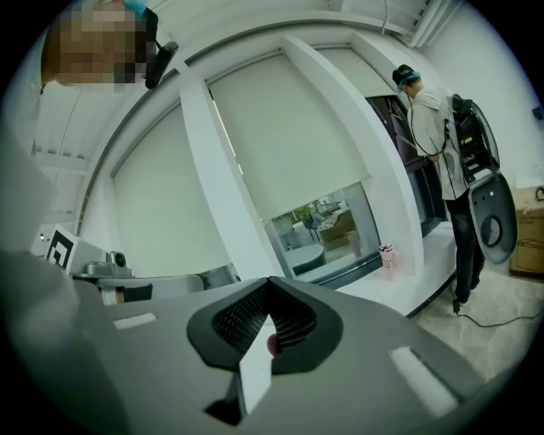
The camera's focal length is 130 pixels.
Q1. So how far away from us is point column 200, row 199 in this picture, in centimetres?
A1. 83.2cm

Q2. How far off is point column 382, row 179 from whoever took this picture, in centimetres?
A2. 61.9cm

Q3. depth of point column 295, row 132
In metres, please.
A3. 0.756m

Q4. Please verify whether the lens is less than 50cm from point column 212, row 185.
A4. no

